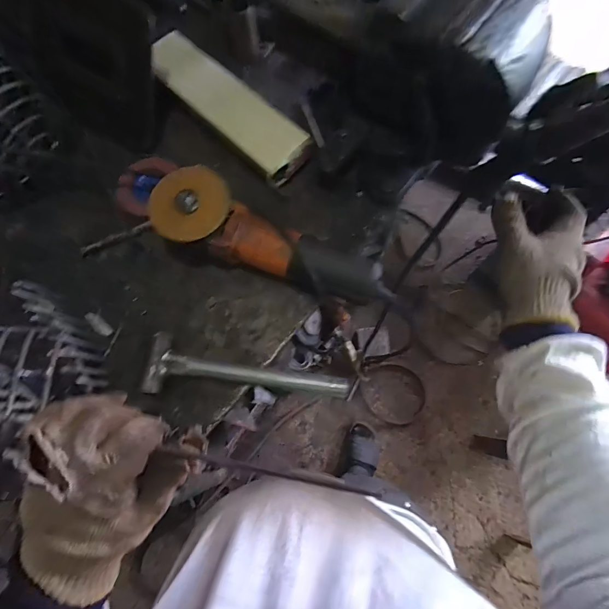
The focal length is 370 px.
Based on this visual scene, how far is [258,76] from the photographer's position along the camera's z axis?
59.4 cm

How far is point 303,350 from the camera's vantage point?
130.8 centimetres

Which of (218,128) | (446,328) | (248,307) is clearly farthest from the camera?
(446,328)

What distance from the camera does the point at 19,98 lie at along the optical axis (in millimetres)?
493

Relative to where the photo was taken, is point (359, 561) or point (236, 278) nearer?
point (359, 561)

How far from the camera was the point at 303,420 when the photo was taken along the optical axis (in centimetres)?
128.6

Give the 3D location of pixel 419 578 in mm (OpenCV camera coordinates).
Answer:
(78, 187, 251)

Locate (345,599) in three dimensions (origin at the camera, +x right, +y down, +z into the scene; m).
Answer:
(0.026, 0.188, 0.234)

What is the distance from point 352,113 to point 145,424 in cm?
45.6

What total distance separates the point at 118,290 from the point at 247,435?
2.835 ft

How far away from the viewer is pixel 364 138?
1.530 feet

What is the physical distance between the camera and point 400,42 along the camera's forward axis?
379mm

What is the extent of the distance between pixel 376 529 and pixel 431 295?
1264 millimetres

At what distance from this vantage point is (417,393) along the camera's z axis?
1306 mm

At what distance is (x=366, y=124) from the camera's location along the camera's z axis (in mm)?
468

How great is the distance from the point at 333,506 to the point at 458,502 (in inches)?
43.11

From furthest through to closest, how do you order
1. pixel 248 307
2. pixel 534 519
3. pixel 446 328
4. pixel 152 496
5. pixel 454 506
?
pixel 446 328
pixel 454 506
pixel 248 307
pixel 534 519
pixel 152 496

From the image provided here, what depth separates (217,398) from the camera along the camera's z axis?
0.451m

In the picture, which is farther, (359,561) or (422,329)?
(422,329)

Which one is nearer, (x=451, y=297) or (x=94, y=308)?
(x=94, y=308)

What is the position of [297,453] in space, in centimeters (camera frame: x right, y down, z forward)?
(-2.5, 50.4, 124.4)

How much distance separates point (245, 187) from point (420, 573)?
1.574ft

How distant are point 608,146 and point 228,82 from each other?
1.193m
